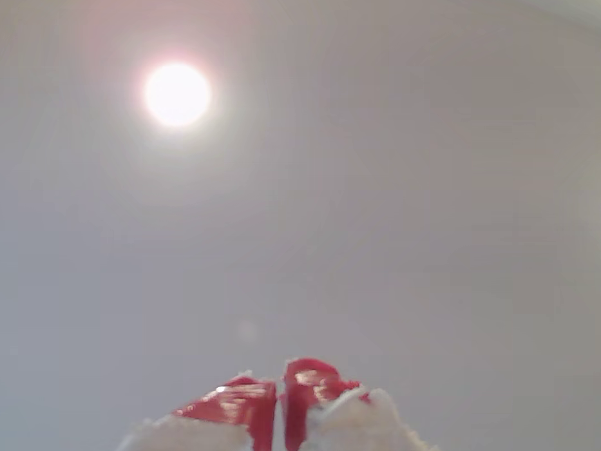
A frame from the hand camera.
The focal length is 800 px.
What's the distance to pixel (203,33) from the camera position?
approximately 0.903 metres

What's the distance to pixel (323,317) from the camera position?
approximately 0.871 metres

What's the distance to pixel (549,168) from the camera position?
approximately 0.933 metres

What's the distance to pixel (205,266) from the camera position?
approximately 0.864 metres

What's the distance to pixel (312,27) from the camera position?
approximately 0.922 metres

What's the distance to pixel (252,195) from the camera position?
approximately 0.882 metres

